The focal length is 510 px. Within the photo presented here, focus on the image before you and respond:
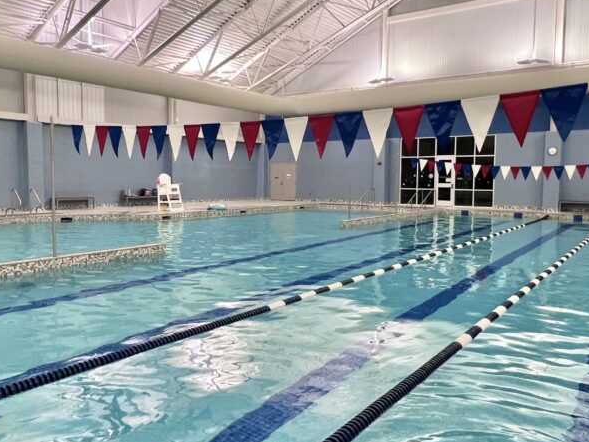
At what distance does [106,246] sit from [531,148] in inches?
539

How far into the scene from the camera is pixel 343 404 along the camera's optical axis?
2.98 metres

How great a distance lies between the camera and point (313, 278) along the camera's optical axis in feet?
21.8

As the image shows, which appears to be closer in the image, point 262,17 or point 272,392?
point 272,392

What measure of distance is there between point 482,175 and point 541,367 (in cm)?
1560

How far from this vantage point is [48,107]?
1510 cm

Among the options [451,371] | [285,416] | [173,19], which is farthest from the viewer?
[173,19]

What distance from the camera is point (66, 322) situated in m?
4.51

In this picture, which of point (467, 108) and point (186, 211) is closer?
point (467, 108)

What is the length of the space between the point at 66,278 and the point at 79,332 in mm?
2314

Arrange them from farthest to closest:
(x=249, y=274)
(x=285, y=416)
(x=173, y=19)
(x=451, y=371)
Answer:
(x=173, y=19) → (x=249, y=274) → (x=451, y=371) → (x=285, y=416)

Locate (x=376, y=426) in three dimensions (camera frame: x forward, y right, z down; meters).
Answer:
(2.71, 0.43, 1.07)

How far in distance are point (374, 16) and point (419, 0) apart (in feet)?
5.38

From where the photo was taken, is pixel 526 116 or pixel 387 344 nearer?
pixel 387 344

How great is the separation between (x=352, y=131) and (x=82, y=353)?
617 cm

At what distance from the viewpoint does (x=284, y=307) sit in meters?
5.08

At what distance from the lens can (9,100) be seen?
14.2 meters

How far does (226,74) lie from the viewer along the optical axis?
18296mm

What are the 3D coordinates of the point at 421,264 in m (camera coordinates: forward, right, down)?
(7.59, 1.85, 0.64)

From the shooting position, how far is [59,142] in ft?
51.2

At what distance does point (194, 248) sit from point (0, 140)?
29.2ft

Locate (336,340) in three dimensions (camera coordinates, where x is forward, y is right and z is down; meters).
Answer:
(4.11, 0.33, 0.95)

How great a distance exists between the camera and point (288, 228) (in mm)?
12480
